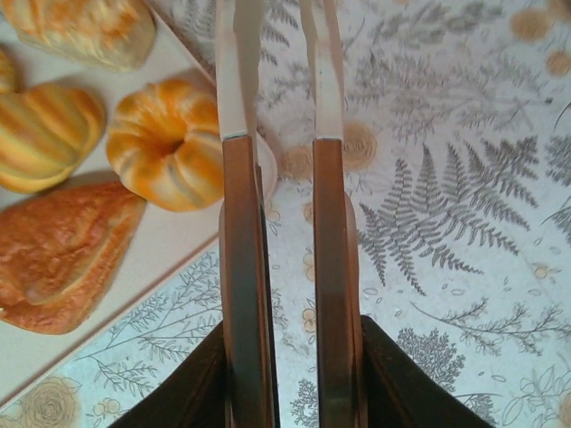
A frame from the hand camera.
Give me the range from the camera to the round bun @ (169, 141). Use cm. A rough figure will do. about 25 cm
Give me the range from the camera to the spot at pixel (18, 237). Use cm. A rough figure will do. about 22 cm
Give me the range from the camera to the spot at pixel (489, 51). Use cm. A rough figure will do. about 27 cm
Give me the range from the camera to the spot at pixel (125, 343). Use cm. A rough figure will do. about 25 cm
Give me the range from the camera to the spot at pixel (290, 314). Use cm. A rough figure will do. about 25 cm
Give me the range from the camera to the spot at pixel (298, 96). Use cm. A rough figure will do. about 28 cm
